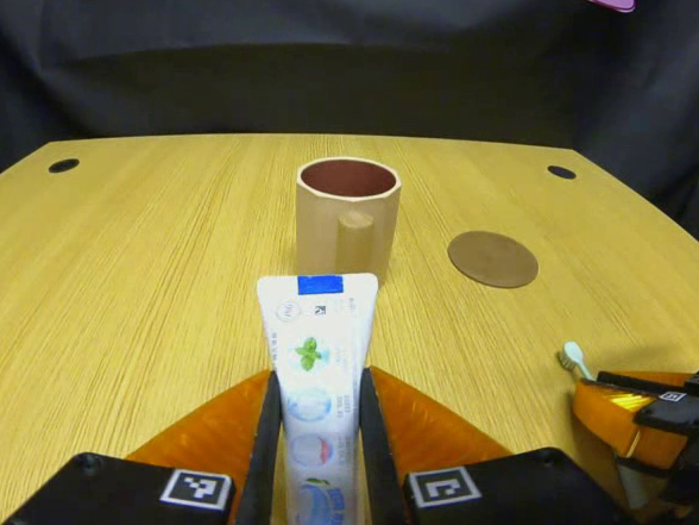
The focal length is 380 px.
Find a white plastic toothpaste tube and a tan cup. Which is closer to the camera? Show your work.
White plastic toothpaste tube: at (317, 306), depth ≈ 12.8 cm
Tan cup: at (344, 185), depth ≈ 31.5 cm
Depths: 12.8 < 31.5
Closer to the camera: white plastic toothpaste tube
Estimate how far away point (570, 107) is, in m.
0.619
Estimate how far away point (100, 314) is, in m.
0.260
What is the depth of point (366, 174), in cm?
30.5
